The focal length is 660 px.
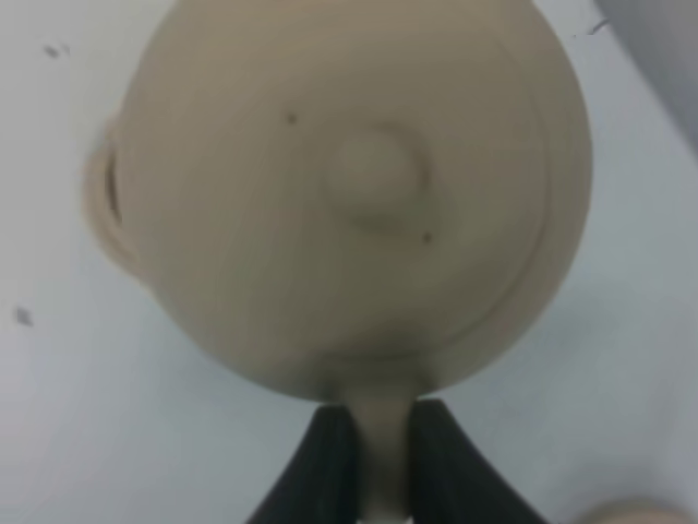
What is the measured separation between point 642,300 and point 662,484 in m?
0.086

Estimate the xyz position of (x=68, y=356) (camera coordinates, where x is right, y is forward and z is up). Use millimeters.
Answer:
(-98, 232, -32)

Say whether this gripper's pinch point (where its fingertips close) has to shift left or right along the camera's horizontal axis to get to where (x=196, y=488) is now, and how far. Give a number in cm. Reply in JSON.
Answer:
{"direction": "left", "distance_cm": 5.9}

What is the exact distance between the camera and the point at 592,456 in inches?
11.81

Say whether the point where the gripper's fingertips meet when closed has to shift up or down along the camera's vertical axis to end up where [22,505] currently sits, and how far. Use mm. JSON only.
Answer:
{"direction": "down", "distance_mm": 52}

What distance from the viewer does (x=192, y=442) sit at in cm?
24.5

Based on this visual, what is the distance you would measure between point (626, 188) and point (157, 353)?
217 millimetres

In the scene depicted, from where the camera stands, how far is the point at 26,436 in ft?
0.745

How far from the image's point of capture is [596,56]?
30.3cm

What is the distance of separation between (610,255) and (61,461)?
24.0cm

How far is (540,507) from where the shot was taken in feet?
0.954

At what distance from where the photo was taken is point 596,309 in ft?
0.988

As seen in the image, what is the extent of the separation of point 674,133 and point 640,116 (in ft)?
0.066

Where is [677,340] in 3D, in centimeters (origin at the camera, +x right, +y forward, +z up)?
(15.3, 31.6, -3.6)

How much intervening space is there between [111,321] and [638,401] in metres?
0.233

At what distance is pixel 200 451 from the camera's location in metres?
0.246

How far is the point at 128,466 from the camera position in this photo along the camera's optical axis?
0.237 meters

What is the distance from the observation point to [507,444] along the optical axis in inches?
11.28

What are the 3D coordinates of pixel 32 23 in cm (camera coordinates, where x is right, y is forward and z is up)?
(-11.0, 23.1, 8.2)

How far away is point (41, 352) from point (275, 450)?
9.1 centimetres

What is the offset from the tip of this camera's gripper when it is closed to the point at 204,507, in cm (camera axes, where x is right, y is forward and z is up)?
(-5.6, 12.6, -6.0)

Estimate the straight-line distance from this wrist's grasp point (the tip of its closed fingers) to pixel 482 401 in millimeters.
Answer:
174

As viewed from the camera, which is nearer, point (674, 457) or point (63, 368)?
point (63, 368)
